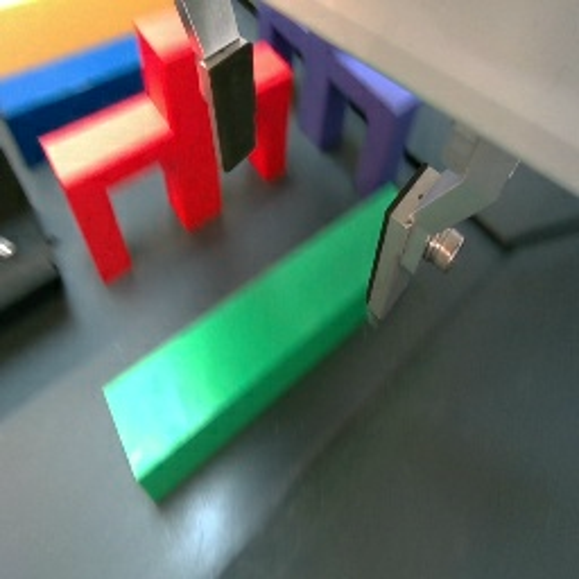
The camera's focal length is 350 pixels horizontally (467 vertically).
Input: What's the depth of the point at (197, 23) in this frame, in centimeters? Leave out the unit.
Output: 12.9
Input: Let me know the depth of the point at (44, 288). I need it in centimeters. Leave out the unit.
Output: 22.7
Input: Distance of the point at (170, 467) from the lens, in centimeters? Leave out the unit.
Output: 16.6
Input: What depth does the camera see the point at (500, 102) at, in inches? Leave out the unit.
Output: 2.5
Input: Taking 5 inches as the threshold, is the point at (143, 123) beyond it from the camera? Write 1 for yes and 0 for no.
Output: 1
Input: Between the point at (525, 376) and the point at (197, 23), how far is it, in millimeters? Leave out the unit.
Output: 186
